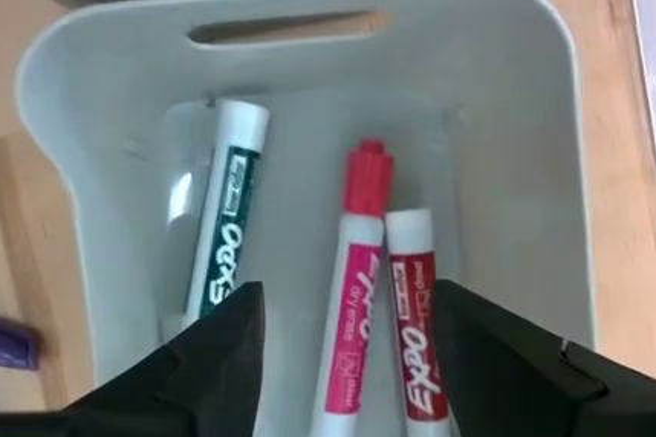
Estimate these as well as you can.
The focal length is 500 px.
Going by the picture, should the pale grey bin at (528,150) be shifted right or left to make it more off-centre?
right
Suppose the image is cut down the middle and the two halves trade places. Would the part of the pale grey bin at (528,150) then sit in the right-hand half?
no
